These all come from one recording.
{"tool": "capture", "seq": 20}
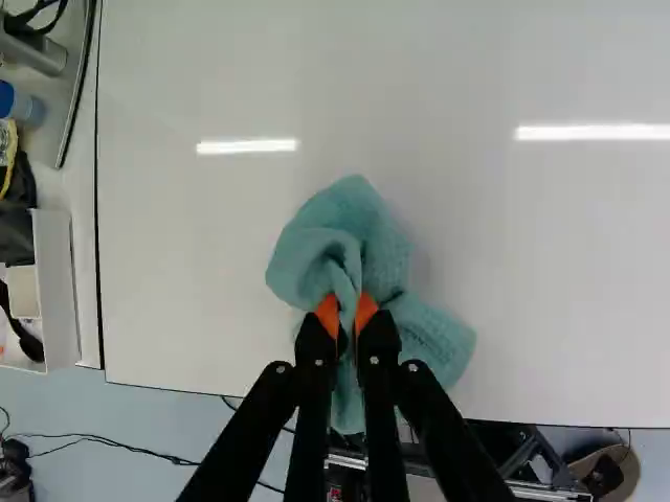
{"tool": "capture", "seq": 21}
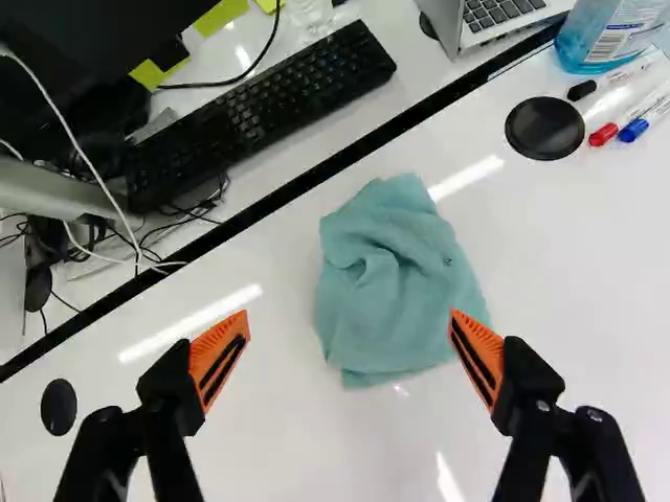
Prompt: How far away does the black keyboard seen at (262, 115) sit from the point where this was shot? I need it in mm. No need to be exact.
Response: Around 362 mm.

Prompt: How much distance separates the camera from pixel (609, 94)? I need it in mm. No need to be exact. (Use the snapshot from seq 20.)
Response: Around 212 mm.

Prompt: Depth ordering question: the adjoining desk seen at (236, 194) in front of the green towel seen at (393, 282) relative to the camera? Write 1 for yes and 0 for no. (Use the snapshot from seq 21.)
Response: 0

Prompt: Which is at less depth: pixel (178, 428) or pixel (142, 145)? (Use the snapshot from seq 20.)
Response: Pixel (142, 145).

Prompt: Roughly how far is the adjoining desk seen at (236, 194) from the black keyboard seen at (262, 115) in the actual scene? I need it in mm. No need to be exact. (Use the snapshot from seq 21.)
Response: Around 120 mm.

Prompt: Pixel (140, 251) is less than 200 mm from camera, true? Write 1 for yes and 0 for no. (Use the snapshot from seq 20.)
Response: 0

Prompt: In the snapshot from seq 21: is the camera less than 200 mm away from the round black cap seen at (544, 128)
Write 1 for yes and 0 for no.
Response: 0

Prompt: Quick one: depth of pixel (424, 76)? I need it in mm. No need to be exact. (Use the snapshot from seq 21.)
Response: Around 350 mm.

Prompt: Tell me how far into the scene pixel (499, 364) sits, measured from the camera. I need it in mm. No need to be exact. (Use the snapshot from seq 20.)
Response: Around 233 mm.

